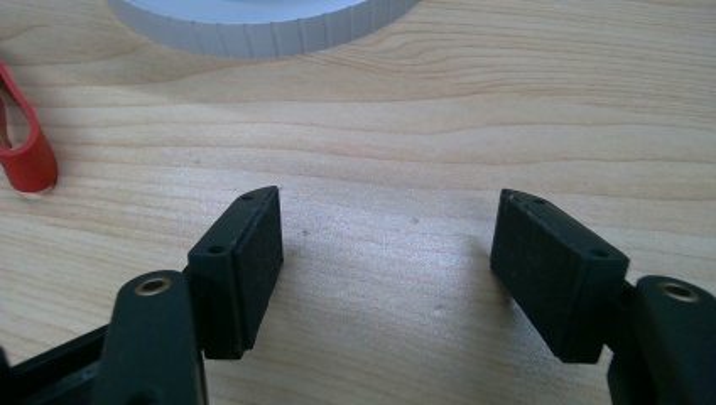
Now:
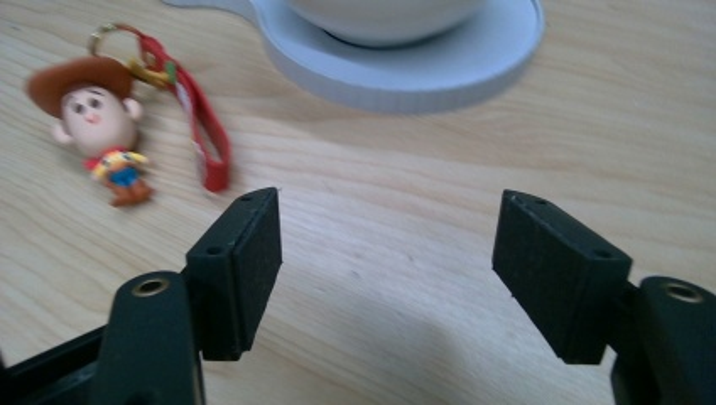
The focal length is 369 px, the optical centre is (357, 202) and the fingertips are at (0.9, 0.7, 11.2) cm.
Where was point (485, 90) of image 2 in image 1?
[382, 10]
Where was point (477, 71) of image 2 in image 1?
out of view
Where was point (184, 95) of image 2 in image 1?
out of view
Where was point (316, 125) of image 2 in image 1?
[176, 85]
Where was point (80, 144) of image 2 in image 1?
out of view
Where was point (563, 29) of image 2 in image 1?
out of view
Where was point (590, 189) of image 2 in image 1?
[517, 111]
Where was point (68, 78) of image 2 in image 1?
out of view
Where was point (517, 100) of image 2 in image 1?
[423, 20]
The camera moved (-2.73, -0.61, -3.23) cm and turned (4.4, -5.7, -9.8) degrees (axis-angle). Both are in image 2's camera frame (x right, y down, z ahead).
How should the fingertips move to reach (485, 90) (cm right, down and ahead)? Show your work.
Match in image 1: (382, 10)
Lens distortion: small
Without the rotation = (382, 10) rotated by (-4.4, 5.7, 9.8) degrees = (447, 52)
Parallax in x = 447 − 485 = -38 px
Pixels from centre = 447 − 357 = 90 px
Depth = (focal length × move right − pixels from centre × move ahead) / parallax = (369 × (-2.73) − 90 × (-3.23)) / (-38) = (-1007.37 − (-290.7)) / (-38) = -716.67 / (-38) = 18.9 cm
Right of the camera = (x − centre x) × depth / focal length = (485 − 357) × 18.9 / 369 = 6.6 cm
Down from the camera = (y − centre y) × depth / focal length = (90 − 202) × 18.9 / 369 = -5.7 cm
From the fingertips = (right, down, depth) − fingertips = (6.6, -5.7, 18.9) − (0.9, 0.7, 11.2) = (5.7, -6.4, 7.7) cm
Between the fingers? no
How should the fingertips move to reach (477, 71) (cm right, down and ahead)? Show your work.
Match in image 1: out of view, so can't triangulate
Depth ≈ 18.5 cm
Right of the camera = (x − centre x) × depth / focal length = (477 − 357) × 18.5 / 369 = 6.0 cm
Down from the camera = (y − centre y) × depth / focal length = (71 − 202) × 18.5 / 369 = -6.6 cm
From the fingertips = (right, down, depth) − fingertips = (6.0, -6.6, 18.5) − (0.9, 0.7, 11.2) = (5.1, -7.3, 7.3) cm
Between the fingers? no
